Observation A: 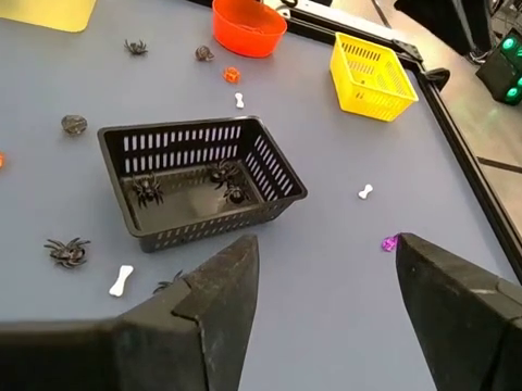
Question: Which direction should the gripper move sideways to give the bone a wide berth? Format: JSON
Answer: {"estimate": "right"}

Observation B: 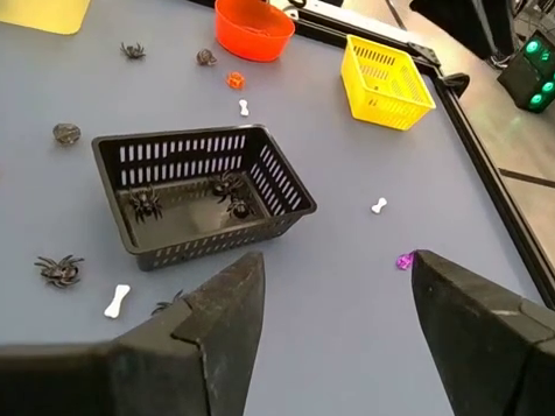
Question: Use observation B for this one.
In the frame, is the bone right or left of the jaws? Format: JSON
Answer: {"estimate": "left"}

